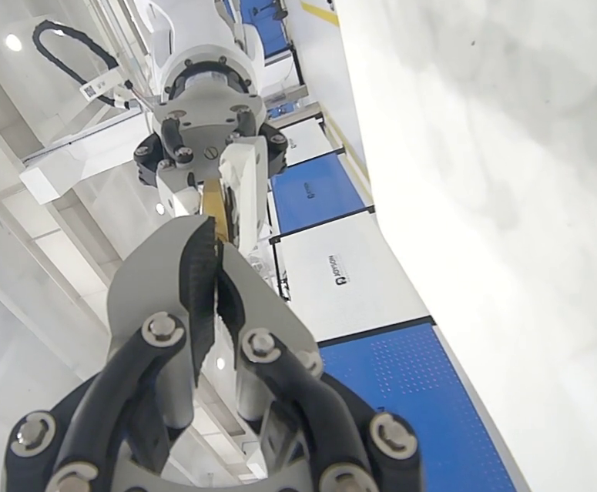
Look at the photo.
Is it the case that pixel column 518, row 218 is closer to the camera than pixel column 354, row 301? yes
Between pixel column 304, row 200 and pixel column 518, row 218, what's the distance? 398 cm
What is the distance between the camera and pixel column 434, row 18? 31 cm
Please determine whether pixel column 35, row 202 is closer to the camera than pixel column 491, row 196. no
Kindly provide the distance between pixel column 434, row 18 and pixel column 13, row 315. 392 cm
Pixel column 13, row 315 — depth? 297 cm
